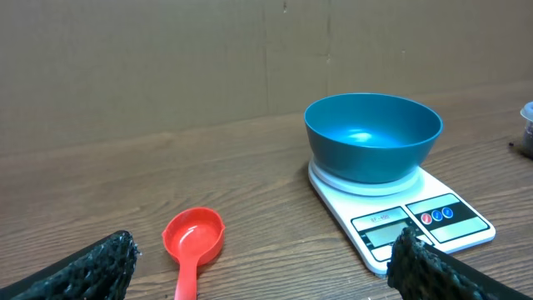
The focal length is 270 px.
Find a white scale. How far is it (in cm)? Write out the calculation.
Pixel: (375, 209)
Edge pixels: (335, 216), (494, 228)
Size in pixels = √((494 − 335)² + (228 − 216)²) = 159 px
Actual size ≈ 16.9 cm
Distance = focal length × actual size / size in pixels = 270 × 16.9 / 159 = 28.7 cm
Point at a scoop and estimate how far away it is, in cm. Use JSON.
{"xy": [193, 232], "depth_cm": 31.2}
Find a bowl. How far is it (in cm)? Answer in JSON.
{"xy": [375, 132], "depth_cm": 41.7}
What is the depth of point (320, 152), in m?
0.34
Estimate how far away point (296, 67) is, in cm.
60.0
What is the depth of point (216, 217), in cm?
30.6
